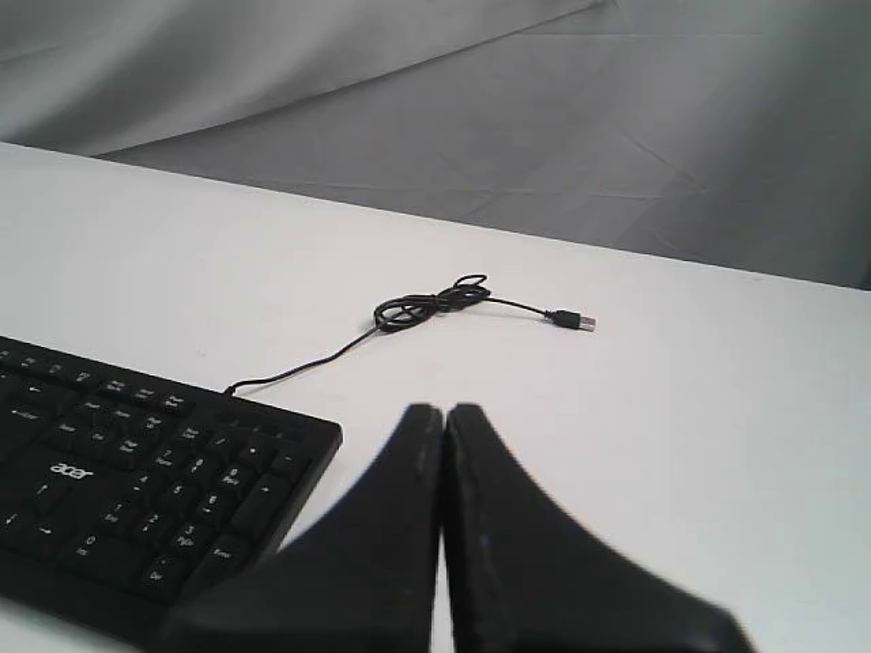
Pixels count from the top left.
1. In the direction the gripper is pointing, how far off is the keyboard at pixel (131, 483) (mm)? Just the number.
180
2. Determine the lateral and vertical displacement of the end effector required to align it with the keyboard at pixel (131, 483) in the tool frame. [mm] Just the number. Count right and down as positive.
-148, 126
